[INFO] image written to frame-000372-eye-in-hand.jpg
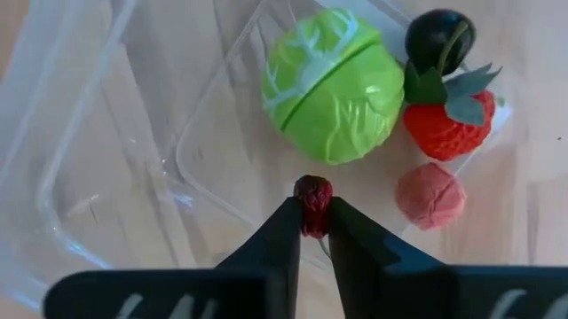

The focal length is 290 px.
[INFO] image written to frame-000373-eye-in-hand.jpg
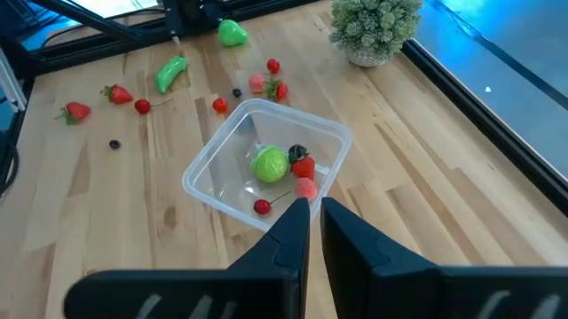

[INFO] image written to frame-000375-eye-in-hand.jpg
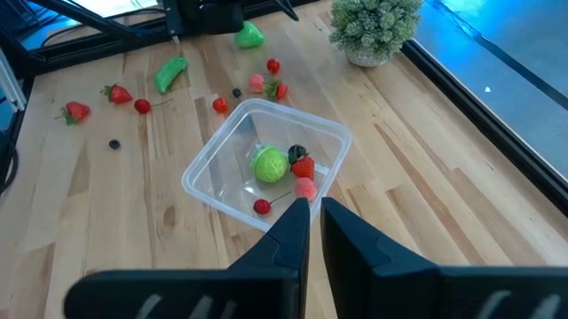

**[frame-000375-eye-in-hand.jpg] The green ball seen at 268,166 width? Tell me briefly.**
Maybe 4.4cm.

